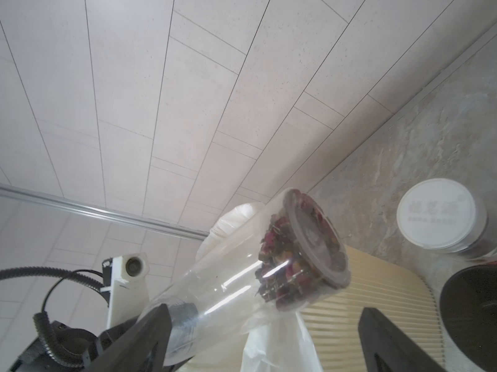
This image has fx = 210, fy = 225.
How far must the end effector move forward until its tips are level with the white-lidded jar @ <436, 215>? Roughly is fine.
4 in
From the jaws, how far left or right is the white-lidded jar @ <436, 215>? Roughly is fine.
Right: 6 in
